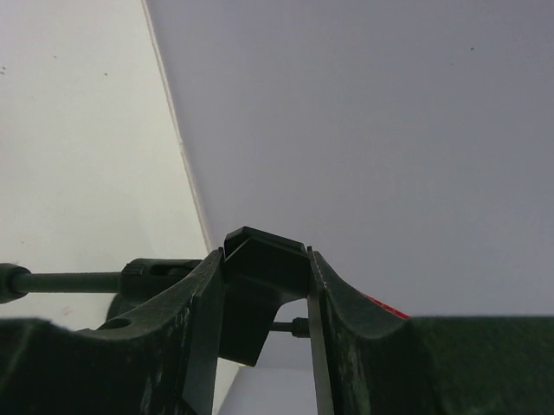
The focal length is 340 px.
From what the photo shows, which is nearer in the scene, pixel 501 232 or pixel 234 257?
pixel 234 257

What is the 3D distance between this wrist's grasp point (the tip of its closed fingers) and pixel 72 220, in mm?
348

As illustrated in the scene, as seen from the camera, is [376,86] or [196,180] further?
[196,180]

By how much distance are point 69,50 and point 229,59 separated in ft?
0.798

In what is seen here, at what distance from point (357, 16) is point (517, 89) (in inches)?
10.00

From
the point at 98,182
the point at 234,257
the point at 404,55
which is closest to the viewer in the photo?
the point at 234,257

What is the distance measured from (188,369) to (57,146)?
1.321ft

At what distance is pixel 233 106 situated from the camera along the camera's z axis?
1.975 ft

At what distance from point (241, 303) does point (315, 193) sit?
0.487 meters

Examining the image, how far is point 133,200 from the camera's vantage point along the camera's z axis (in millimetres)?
502

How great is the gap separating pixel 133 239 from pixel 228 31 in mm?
366

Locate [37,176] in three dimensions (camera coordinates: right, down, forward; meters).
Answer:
(-0.262, -0.035, 0.364)

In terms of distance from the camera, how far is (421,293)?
25.61 inches

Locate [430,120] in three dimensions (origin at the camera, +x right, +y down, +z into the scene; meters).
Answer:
(0.237, -0.139, 0.528)

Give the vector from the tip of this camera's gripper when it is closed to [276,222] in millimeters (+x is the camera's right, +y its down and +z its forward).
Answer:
(0, 7, 523)

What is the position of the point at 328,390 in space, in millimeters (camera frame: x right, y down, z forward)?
(11, 41, 77)

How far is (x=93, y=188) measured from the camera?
432mm

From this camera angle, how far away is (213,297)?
0.358 ft

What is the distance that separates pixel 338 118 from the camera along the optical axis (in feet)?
1.851

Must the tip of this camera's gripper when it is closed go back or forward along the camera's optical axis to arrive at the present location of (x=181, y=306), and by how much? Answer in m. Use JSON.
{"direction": "back", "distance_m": 0.066}

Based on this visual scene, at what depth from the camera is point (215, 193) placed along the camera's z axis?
26.81 inches

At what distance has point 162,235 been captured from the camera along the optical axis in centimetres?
55.9

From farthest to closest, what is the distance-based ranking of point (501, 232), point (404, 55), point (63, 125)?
point (501, 232) → point (404, 55) → point (63, 125)

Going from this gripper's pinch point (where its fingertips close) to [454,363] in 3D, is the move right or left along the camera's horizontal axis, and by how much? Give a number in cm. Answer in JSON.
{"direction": "right", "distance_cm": 2.2}

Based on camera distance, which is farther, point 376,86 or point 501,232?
point 501,232

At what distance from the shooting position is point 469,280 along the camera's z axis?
61.4cm

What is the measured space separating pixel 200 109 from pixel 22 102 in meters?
0.302
